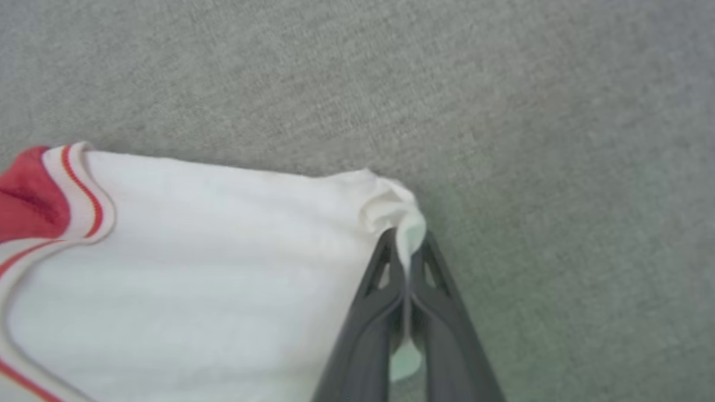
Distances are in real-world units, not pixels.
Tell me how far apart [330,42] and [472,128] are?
0.06 meters

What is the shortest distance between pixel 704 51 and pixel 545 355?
0.324 ft

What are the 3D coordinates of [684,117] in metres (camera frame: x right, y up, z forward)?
(0.092, 0.024, 0.097)

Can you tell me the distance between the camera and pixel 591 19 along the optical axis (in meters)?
0.11

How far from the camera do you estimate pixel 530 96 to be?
11.0cm

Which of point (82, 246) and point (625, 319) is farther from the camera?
point (82, 246)

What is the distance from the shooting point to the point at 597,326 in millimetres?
95

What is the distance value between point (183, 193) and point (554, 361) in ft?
0.40

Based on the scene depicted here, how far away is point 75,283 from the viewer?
0.13 metres

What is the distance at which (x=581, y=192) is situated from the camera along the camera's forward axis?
102mm

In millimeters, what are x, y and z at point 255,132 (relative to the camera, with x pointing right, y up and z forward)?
(-33, 22, 130)

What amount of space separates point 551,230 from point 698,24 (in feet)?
0.24

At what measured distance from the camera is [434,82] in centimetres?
11.8

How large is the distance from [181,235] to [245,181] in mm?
27

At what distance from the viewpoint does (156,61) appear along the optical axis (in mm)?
143

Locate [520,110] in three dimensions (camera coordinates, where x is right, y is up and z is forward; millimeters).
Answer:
(49, 27, 110)

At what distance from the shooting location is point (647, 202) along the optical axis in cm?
9.6

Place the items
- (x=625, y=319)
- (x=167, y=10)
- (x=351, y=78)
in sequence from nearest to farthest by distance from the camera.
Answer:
1. (x=625, y=319)
2. (x=351, y=78)
3. (x=167, y=10)

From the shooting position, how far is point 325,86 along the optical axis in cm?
12.6

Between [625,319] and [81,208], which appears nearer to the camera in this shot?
[625,319]

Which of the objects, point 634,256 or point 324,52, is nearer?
point 634,256

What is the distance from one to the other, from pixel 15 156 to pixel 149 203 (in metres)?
0.07

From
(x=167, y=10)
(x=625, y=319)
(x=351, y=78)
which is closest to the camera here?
(x=625, y=319)
